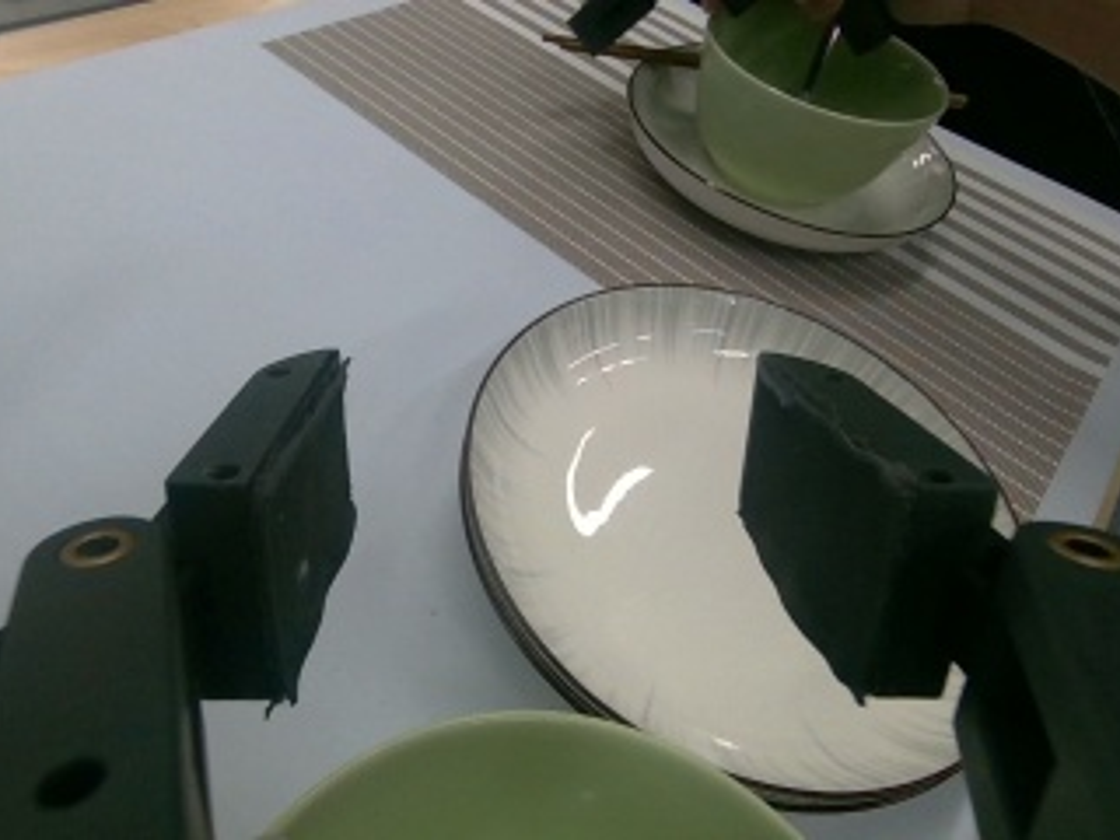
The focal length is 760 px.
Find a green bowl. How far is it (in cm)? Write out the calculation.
Location: (803, 148)
Edges: (702, 73), (906, 148)
Size in the image = √((906 - 702)² + (148 - 73)²) = 217 px
Real size ≈ 10.1 cm
Depth = focal length · real size / size in the image = 760 · 10.1 / 217 = 35.4 cm
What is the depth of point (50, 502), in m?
0.238
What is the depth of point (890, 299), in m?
0.374
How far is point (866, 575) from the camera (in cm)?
8.3
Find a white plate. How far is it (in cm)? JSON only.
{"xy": [901, 204], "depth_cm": 39.8}
